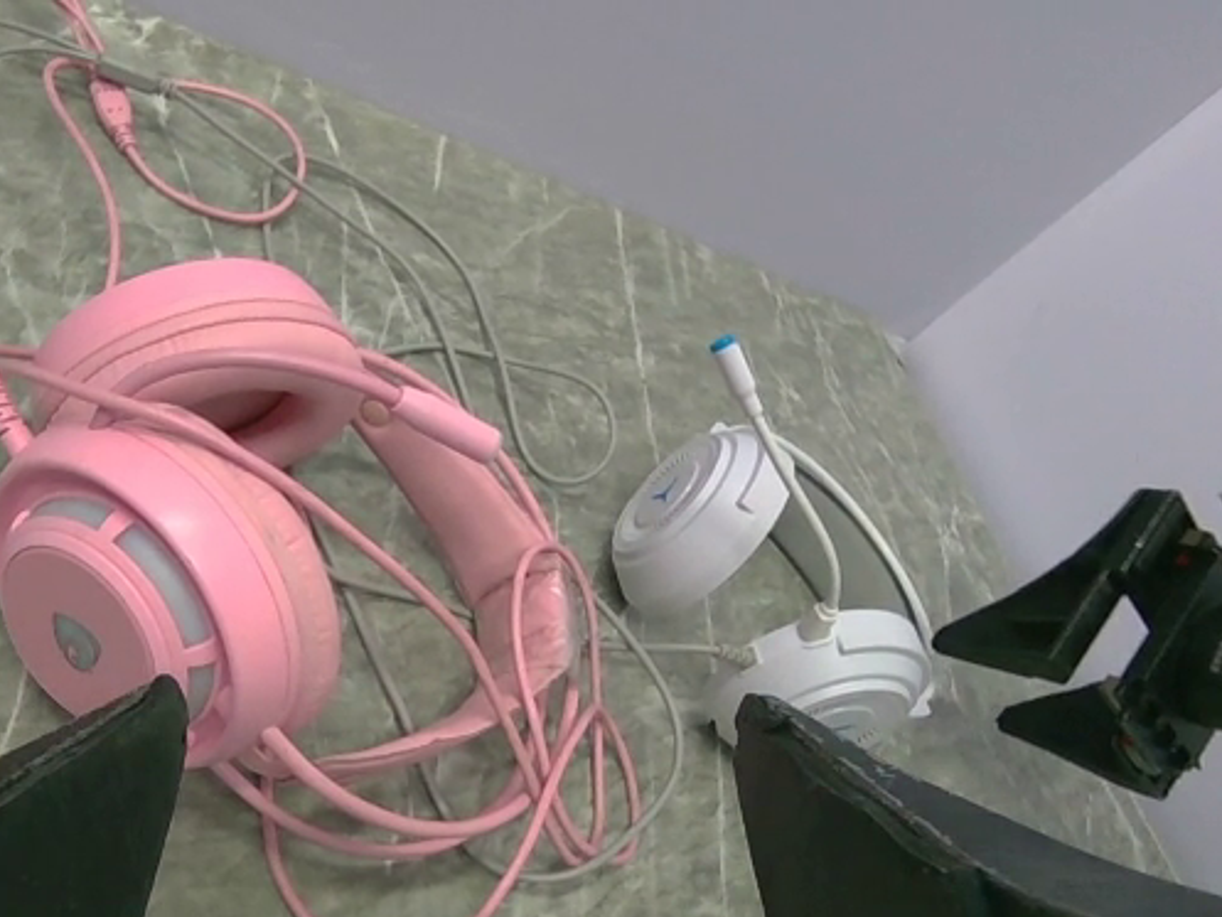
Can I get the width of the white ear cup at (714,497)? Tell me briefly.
Maybe 8.9 centimetres.
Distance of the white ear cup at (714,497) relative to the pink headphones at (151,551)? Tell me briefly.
approx 24.8 centimetres
